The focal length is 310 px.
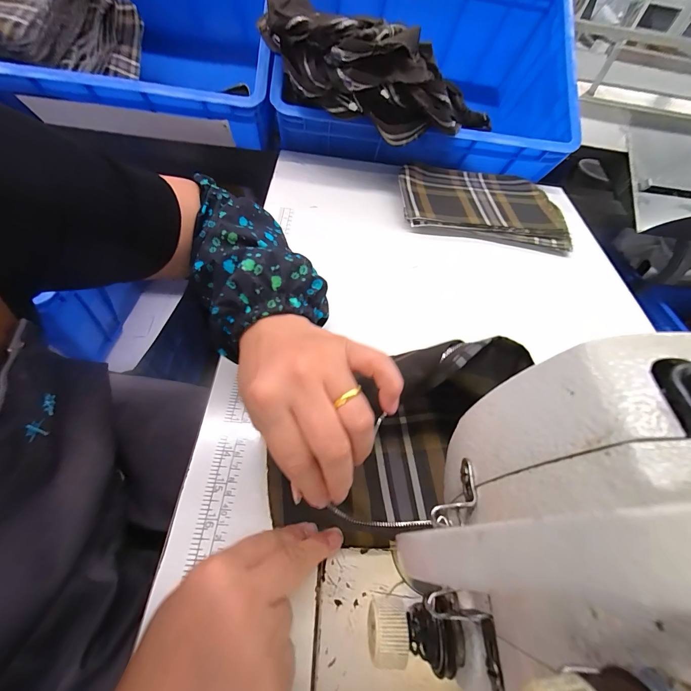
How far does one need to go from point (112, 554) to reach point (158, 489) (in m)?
0.074

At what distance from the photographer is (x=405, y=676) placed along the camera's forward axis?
19.9cm

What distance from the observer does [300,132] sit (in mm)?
517

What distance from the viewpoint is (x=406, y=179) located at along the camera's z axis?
0.500 meters

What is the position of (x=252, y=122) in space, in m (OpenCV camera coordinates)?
(-0.152, -0.363, 0.504)

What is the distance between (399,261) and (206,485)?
0.404 m

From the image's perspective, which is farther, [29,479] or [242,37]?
[242,37]

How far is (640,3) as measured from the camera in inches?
63.93

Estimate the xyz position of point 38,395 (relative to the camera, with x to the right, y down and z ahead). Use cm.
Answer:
(-24.3, 3.9, 24.5)

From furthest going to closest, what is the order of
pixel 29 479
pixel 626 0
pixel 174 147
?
pixel 626 0 → pixel 174 147 → pixel 29 479

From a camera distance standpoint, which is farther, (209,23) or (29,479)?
(209,23)

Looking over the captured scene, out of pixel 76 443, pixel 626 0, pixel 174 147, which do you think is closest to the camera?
pixel 76 443

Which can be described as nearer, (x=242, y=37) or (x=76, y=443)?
(x=76, y=443)

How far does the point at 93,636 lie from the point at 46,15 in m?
0.792

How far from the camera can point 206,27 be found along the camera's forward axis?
2.084 ft

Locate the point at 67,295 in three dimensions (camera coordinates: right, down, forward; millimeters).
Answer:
(-476, -85, 530)

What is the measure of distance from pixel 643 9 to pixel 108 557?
301.5 centimetres

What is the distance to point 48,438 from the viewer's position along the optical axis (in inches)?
10.07

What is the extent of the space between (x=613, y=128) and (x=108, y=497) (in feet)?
4.081

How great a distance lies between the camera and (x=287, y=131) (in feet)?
1.695

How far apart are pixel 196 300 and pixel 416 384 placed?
2.593ft

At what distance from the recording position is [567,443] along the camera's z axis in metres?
0.082

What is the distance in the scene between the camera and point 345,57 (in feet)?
1.322
